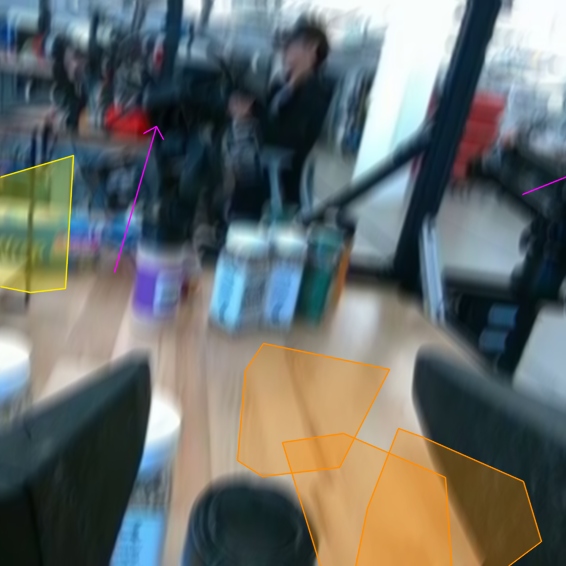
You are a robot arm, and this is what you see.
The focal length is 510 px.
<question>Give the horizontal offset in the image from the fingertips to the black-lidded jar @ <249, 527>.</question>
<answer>Left by 0.4 centimeters</answer>
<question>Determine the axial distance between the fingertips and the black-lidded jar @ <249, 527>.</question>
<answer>Approximately 5.0 centimeters</answer>
